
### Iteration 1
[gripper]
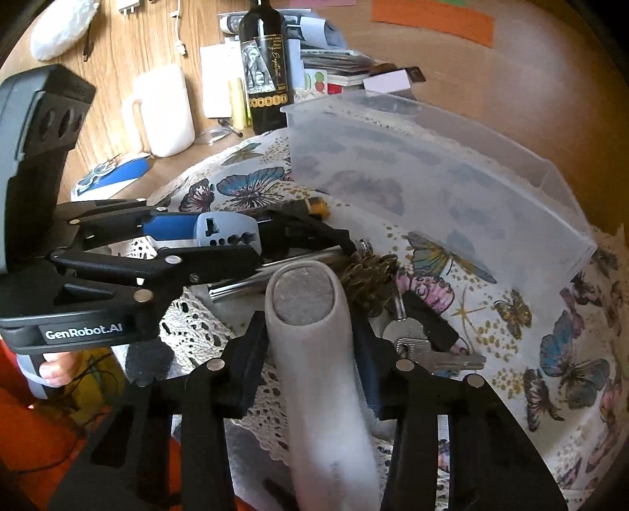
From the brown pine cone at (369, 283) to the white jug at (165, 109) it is thirty-seven centimetres.

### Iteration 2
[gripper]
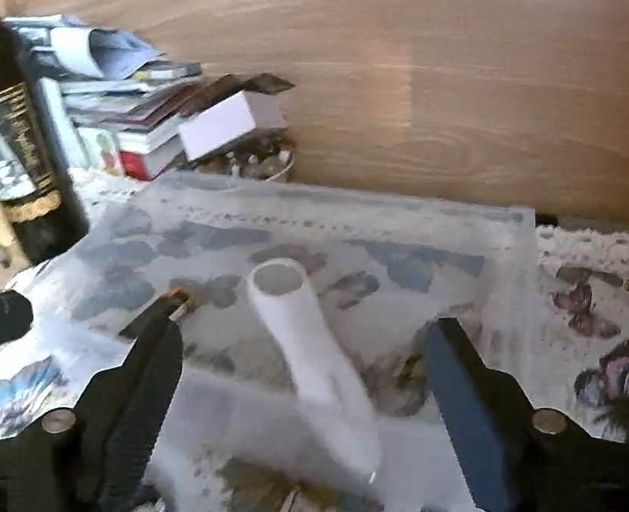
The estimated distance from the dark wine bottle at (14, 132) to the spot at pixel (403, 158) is thirty-four centimetres.
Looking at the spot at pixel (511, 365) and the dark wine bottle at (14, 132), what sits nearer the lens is the spot at pixel (511, 365).
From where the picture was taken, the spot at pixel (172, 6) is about forty centimetres away.
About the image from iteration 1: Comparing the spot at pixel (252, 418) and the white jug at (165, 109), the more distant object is the white jug at (165, 109).
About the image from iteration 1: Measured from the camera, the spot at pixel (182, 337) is twelve centimetres away.
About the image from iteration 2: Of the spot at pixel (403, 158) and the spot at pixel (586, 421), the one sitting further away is the spot at pixel (403, 158).
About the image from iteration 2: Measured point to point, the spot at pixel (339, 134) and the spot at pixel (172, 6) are twenty-one centimetres apart.
